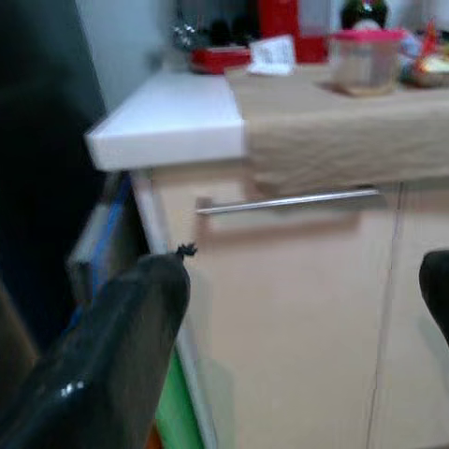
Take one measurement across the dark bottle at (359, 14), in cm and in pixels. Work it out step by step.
Actual size ≈ 9.3 cm
Endpoints: (341, 14), (387, 14)
Size in pixels = 387 - 341 = 46 px
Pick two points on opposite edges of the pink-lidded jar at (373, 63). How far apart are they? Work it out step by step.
Actual size ≈ 7.9 cm
Endpoints: (330, 63), (398, 63)
Size in pixels = 398 - 330 = 68 px
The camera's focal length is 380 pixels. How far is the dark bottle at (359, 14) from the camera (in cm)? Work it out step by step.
Distance = focal length · actual size / size in pixels = 380 · 9.3 / 46 = 76.8 cm
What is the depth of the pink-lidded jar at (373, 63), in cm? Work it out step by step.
Distance = focal length · actual size / size in pixels = 380 · 7.9 / 68 = 44.1 cm
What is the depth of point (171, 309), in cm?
9.0
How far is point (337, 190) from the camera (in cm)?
42.6
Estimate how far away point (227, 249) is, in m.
0.47
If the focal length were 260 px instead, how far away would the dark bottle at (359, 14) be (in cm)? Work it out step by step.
Distance = focal length · actual size / size in pixels = 260 · 9.3 / 46 = 52.6 cm
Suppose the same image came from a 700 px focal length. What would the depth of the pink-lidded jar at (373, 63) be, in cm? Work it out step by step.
Distance = focal length · actual size / size in pixels = 700 · 7.9 / 68 = 81.3 cm
